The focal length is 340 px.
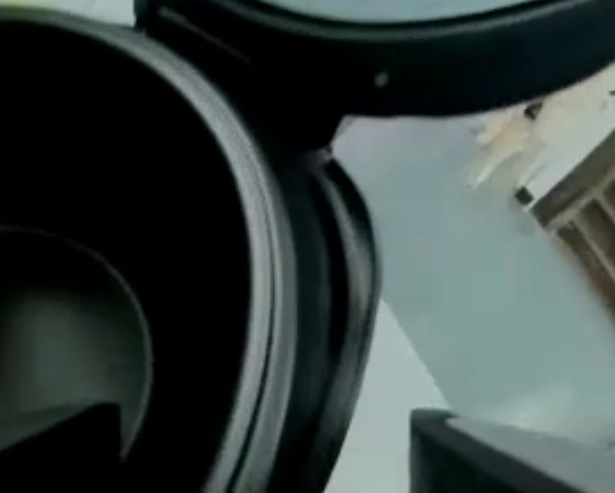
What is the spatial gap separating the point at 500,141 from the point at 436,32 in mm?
1978

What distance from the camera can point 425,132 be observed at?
194.6 cm

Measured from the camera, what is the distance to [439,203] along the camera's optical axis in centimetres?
155.7

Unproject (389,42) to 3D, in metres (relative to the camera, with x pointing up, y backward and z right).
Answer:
(0.062, -0.095, 0.026)

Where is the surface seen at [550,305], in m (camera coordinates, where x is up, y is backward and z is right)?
(-0.273, -1.442, 1.133)

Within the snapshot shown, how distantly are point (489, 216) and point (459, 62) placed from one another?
1.790m

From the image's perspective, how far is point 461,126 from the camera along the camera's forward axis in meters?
2.229

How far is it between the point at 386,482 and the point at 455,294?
1.103 m

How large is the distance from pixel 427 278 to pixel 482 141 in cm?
140.3

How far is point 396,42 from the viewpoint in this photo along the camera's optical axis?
0.094 metres

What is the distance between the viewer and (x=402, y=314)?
1.115 m

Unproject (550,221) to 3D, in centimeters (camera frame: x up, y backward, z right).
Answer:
(13.4, -177.7, 138.9)

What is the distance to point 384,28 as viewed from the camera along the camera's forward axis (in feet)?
0.307

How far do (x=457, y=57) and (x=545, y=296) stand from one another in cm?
177.7

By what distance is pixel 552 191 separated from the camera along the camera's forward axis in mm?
1713

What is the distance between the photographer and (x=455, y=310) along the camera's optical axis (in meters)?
1.196

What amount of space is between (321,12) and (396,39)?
0.027 metres

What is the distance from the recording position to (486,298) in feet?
4.256
